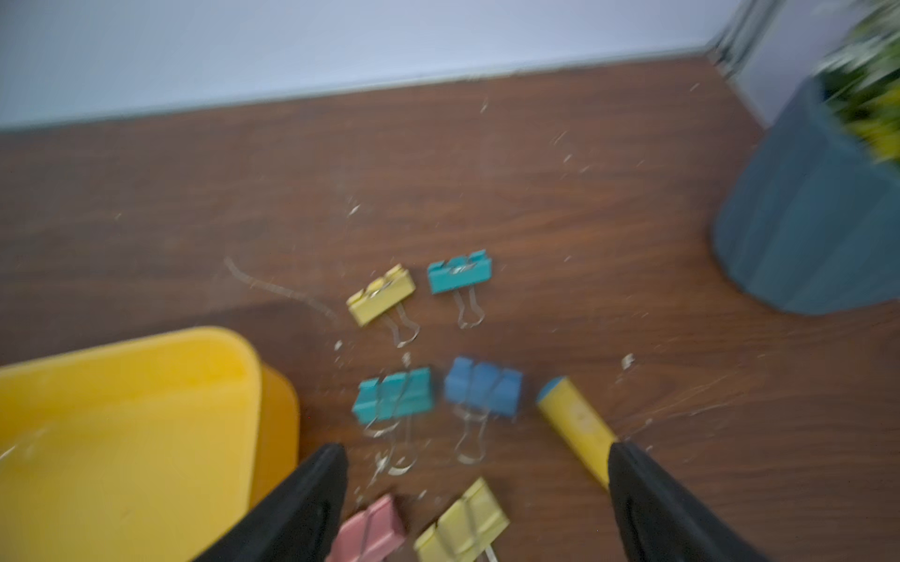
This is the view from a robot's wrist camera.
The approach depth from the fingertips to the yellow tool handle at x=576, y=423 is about 8.1 centimetres.
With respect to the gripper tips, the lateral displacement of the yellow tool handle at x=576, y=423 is 7.2 centimetres to the right.
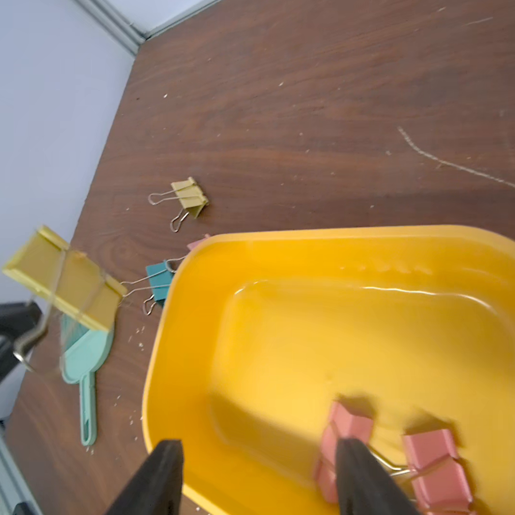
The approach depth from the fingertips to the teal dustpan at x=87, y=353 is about 28.6 centimetres.
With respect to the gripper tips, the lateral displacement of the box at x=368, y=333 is 8.7 centimetres to the right.
